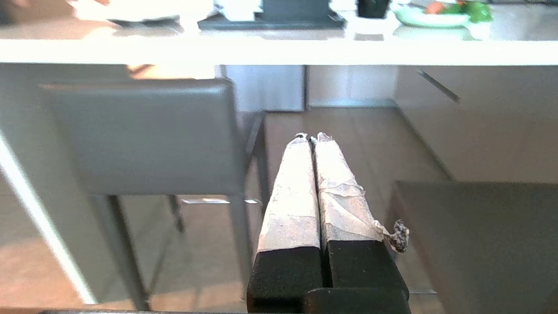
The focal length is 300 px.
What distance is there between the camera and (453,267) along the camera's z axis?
1.458 feet

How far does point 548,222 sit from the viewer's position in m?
0.516

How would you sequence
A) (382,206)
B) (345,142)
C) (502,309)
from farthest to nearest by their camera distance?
(345,142), (382,206), (502,309)

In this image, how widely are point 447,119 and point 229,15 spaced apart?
1.273 metres

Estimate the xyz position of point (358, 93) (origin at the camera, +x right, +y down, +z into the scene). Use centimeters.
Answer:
(65.1, -52.2, 242.1)

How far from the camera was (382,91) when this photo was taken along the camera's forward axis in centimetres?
239.8

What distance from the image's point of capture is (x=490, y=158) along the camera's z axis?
1166 mm

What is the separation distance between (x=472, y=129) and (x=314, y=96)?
134.4 cm

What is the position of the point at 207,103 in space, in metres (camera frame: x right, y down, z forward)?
(-0.131, -0.098, 0.547)

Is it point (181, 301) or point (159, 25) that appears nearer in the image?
point (159, 25)

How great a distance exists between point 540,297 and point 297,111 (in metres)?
2.108

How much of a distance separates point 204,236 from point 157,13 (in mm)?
887

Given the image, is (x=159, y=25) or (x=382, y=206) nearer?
(x=159, y=25)

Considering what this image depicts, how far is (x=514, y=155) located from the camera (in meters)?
1.039

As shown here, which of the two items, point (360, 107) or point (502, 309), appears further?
point (360, 107)

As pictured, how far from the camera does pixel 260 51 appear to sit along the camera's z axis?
54.6cm

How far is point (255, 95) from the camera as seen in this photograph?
93.01 inches

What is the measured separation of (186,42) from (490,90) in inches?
47.32

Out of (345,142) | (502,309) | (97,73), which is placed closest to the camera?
(502,309)

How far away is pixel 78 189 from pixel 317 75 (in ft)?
6.121

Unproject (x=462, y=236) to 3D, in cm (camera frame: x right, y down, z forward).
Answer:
(31.6, 13.7, 49.7)

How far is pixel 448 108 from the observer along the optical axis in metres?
1.511

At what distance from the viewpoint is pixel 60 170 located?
85.3 centimetres
